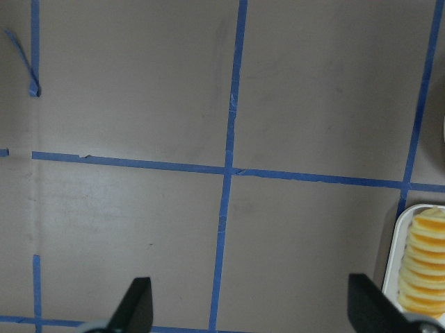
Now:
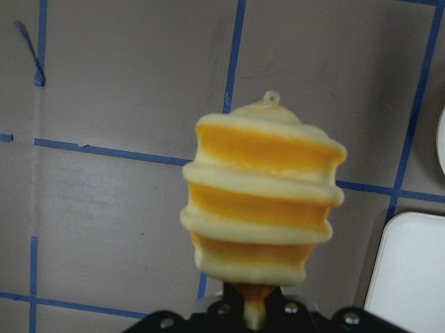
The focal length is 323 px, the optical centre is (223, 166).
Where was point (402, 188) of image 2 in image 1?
[411, 181]
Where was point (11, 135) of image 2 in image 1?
[6, 150]
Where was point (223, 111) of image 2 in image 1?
[229, 113]
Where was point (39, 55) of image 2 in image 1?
[33, 64]
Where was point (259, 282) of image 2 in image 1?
moved
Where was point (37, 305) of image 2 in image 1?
[43, 326]
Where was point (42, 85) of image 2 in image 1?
[37, 95]
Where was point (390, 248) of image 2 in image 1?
[402, 241]
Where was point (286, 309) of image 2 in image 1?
on the gripper
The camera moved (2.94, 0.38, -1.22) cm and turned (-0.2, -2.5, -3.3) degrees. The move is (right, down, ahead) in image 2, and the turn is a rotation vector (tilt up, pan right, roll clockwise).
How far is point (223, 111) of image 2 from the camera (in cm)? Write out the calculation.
Match in image 1: (229, 113)
Lens distortion: small
Without the rotation = (229, 113) rotated by (0.2, 2.5, 3.3) degrees = (246, 113)
Disparity in x = 246 - 223 = 23 px
Pixels from centre = 246 - 223 = 23 px
Depth = (focal length · move right - pixels from centre · move ahead) / disparity = (323 · 2.94 - 23 · (-1.22)) / 23 = (949.62 - (-28.06)) / 23 = 977.68 / 23 = 42.5 cm
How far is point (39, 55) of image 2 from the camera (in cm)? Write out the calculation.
Match in image 1: (33, 64)
Lens distortion: small
Without the rotation = (33, 64) rotated by (0.2, 2.5, 3.3) degrees = (57, 55)
Disparity in x = 57 - 39 = 18 px
Pixels from centre = 57 - 223 = -166 px
Depth = (focal length · move right - pixels from centre · move ahead) / disparity = (323 · 2.94 - (-166) · (-1.22)) / 18 = (949.62 - 202.52) / 18 = 747.1 / 18 = 41.5 cm
